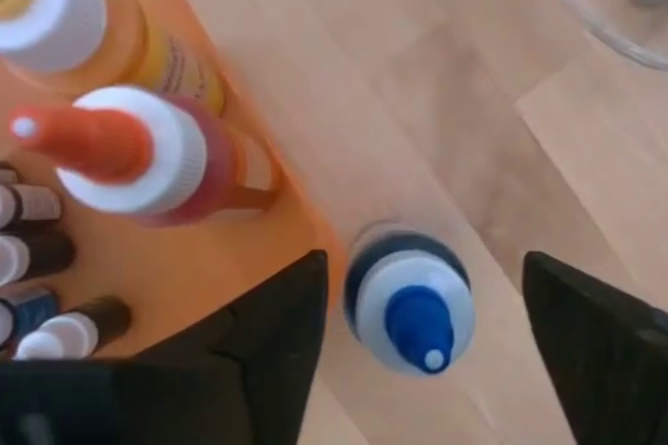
Query: Suppose the orange-tipped bottle seen at (138, 152) were carried across to the other side of the gripper. Would the gripper then be to the left of it, as the camera sees it?
A. yes
B. no
Result: A
Query: If someone behind the camera can't find the small blue-capped food coloring bottle seen at (410, 299), should I say check to the left or right of the white collar?
A. right
B. left
Result: A
Query: From the camera's view, which way should the white collar be slid if it is meant to get closer to the small blue-capped food coloring bottle seen at (410, 299) sideways: right or left?
A. left
B. right
Result: B
Query: In a NumPy image array indexed as img[row, col] with row 0 at the top, is the row index of the white collar smaller than that of the small blue-capped food coloring bottle seen at (410, 299)?
A. no
B. yes
Result: B
